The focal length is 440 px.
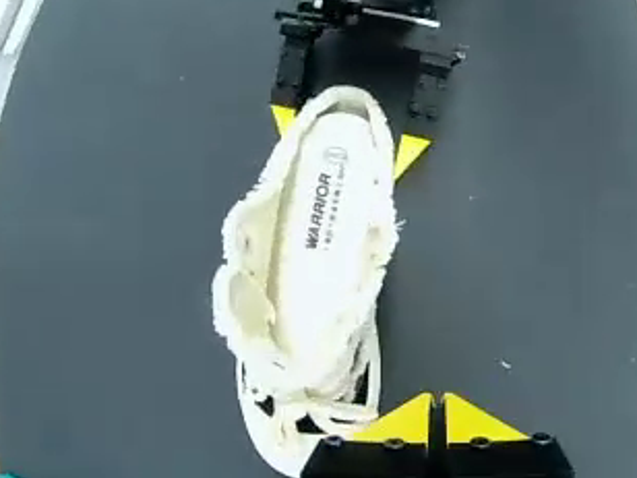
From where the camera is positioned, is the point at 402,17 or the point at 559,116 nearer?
the point at 402,17

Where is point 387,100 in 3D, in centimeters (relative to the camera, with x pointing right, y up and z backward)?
(5.0, 10.8, -32.5)

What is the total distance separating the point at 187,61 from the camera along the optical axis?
36.5cm

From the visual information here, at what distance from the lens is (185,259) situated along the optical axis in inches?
13.47

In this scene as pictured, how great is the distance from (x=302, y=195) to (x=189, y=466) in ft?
0.80

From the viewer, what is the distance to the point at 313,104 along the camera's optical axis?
0.29 meters

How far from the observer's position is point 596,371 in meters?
0.27

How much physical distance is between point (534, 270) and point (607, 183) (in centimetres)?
9.5

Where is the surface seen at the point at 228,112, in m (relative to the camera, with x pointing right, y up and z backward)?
(-0.078, 0.102, -0.349)

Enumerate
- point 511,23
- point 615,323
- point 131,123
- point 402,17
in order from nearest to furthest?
point 402,17
point 615,323
point 511,23
point 131,123

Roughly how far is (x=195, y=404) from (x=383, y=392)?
0.502 ft

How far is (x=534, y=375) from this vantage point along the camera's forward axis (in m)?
0.28

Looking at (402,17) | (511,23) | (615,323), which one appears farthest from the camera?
(511,23)

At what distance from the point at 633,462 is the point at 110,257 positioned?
476mm

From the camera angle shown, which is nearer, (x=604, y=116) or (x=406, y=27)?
(x=406, y=27)

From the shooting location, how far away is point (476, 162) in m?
0.31

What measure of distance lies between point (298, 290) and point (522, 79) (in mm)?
239

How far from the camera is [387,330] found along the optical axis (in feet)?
1.00

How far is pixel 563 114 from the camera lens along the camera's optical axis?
0.979 feet

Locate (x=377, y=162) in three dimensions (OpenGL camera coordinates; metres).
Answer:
(0.037, 0.050, -0.279)

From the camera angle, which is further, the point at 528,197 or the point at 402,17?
the point at 528,197

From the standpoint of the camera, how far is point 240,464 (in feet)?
1.04

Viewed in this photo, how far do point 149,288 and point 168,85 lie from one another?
17.4 cm
